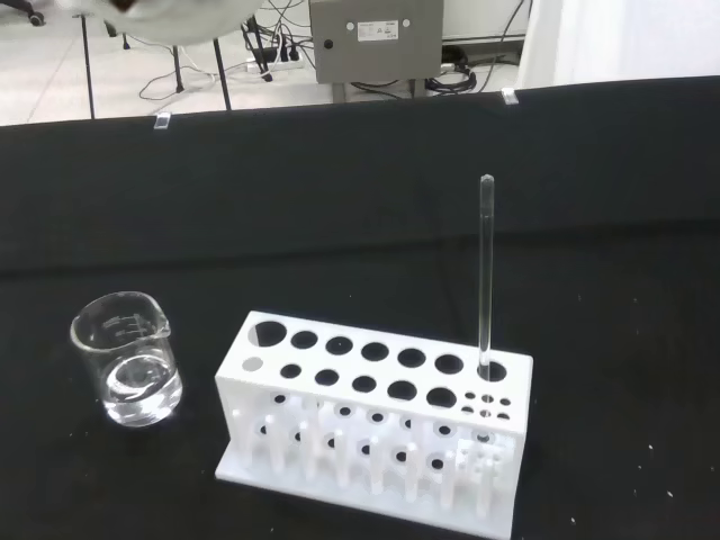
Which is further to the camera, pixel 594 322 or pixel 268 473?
pixel 594 322

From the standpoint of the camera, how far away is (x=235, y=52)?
290.8 centimetres

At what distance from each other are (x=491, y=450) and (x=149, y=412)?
284 millimetres

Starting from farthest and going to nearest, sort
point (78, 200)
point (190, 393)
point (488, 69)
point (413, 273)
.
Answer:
point (488, 69) > point (78, 200) > point (413, 273) > point (190, 393)

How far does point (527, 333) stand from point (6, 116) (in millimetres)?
2503

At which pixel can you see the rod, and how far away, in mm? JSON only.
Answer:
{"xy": [484, 276], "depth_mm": 456}

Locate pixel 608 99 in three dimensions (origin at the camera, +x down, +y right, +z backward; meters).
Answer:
(-0.246, 0.350, -0.991)

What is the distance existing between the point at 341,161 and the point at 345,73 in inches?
64.57

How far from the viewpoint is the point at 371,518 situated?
51.8 centimetres

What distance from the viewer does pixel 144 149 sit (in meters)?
0.930

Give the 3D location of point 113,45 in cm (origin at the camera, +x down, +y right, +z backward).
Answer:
(-97.9, -108.3, -300.5)

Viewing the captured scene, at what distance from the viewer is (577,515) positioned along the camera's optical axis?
1.685 feet

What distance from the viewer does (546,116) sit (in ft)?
3.152

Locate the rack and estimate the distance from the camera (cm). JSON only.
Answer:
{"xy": [371, 433], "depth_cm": 53.7}

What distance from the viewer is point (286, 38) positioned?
9.308 feet

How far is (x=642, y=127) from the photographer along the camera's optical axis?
92.9 centimetres

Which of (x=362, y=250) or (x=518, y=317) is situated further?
(x=362, y=250)

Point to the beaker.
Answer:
(125,358)

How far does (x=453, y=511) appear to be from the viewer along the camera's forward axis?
0.513m

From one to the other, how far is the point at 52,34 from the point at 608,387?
3240 millimetres
